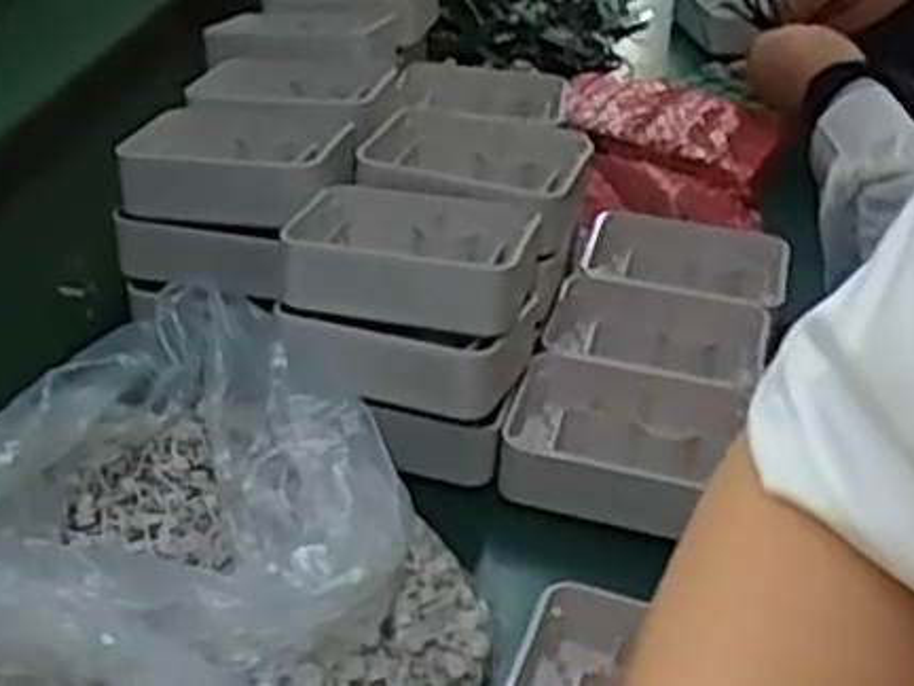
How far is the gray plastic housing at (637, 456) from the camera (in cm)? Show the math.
Edge pixels: (506, 420), (715, 467)
Actual span ≈ 12.0 cm
Span in pixels = √((715 − 506)² + (467 − 420)²) = 214 px
Focal length ≈ 1280 px
Distance from the camera = focal length × actual span / span in pixels = 1280 × 12.0 / 214 = 71.8 cm
